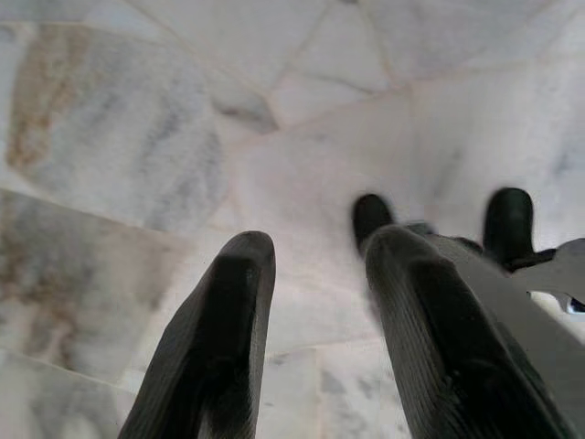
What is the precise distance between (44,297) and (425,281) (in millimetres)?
852

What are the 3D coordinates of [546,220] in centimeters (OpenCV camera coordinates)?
(41.7, 0.1, 61.2)

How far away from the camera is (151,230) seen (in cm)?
68.0

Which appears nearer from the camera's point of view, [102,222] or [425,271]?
[425,271]

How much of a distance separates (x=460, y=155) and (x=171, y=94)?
1.643 ft

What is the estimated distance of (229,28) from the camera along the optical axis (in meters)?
0.619

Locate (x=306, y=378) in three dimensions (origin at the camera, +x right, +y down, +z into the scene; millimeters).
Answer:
(22, 292, 686)

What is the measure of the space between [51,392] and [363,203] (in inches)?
29.66

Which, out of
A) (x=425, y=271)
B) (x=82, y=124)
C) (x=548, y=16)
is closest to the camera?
(x=425, y=271)

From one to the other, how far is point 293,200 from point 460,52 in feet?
1.179

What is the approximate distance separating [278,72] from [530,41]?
40.2cm

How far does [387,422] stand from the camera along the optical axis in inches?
26.79

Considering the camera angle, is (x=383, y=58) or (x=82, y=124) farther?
(x=82, y=124)

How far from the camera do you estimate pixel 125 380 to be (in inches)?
29.00

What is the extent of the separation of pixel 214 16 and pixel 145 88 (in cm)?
17.1

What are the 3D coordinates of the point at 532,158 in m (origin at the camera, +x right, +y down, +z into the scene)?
(0.387, -0.100, 0.601)

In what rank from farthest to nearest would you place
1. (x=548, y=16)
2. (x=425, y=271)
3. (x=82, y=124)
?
(x=82, y=124)
(x=548, y=16)
(x=425, y=271)

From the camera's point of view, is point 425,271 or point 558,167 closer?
point 425,271

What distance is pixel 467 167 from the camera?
61.1 cm

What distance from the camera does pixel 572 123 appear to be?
1.933 feet

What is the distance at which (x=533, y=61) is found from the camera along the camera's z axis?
582 millimetres

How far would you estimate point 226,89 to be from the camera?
2.074 feet

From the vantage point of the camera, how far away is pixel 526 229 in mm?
575
